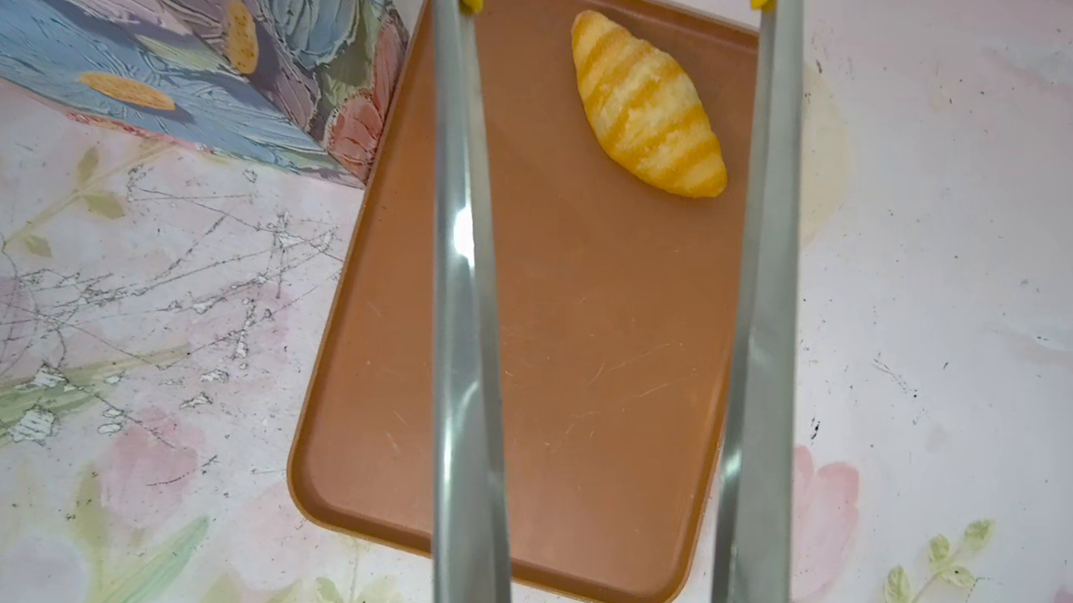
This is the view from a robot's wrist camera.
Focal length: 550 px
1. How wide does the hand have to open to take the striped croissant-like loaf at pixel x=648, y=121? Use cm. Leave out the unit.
6.8
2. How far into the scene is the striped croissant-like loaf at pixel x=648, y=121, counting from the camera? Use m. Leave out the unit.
0.340
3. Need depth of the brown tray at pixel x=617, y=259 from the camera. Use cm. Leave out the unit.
37.7
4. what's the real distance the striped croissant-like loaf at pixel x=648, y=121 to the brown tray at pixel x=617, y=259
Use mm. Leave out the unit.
86
